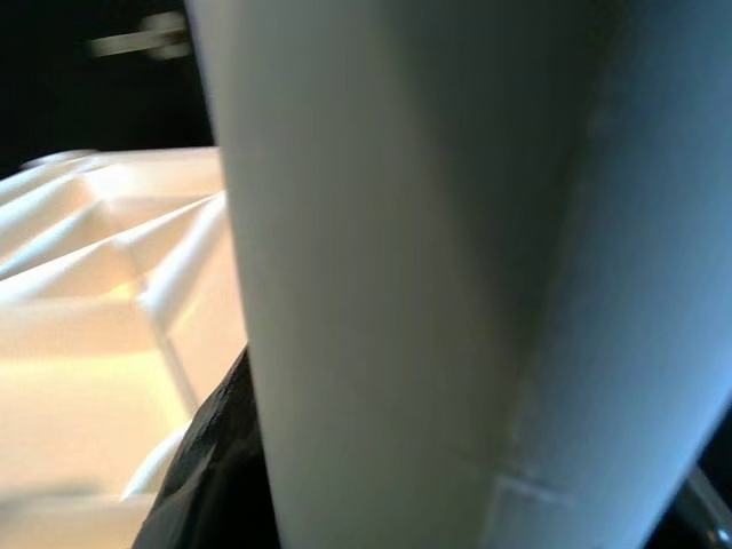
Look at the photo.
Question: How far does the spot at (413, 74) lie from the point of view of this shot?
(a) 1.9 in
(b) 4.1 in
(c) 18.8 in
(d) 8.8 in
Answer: a

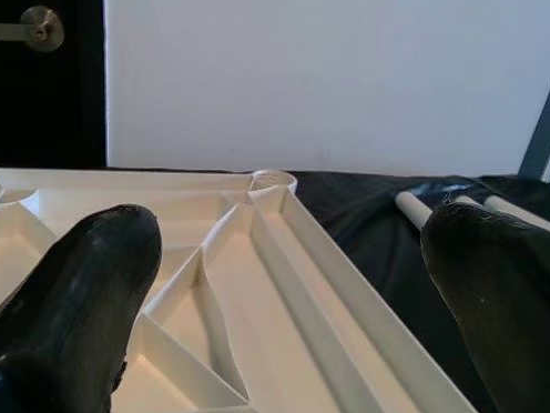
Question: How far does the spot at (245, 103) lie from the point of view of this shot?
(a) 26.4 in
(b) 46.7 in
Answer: a

